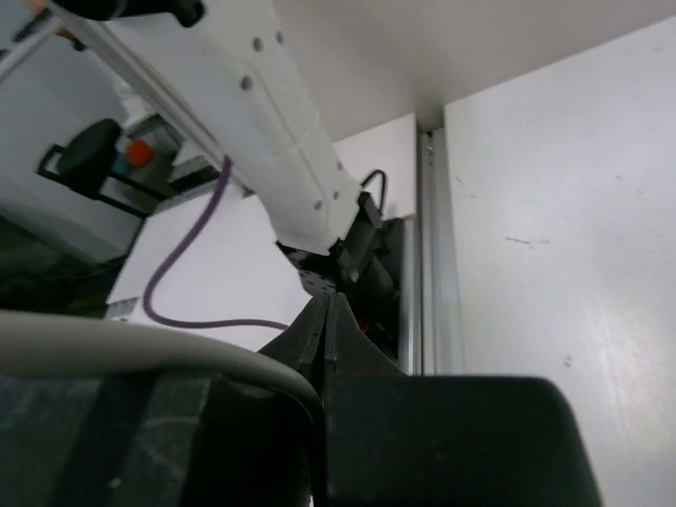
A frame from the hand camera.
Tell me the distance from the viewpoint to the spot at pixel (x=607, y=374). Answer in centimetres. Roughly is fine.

About 31 centimetres

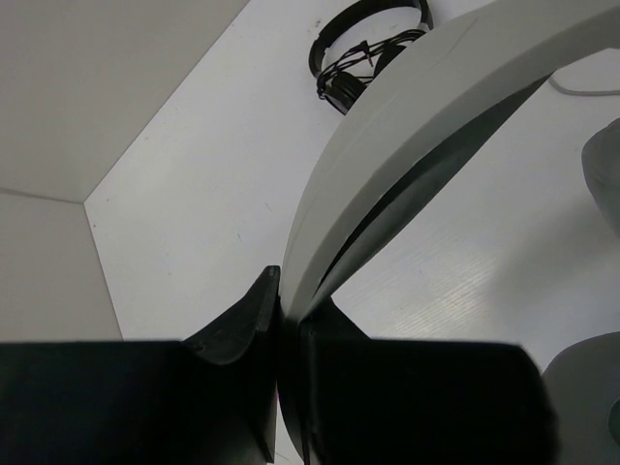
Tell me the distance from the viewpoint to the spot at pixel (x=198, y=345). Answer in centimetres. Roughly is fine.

About 7 centimetres

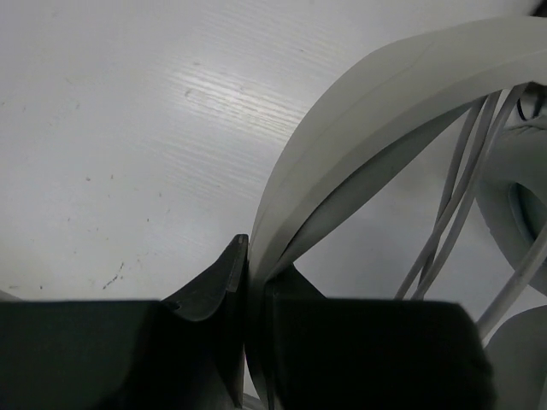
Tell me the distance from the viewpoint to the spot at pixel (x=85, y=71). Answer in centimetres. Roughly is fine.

About 31 centimetres

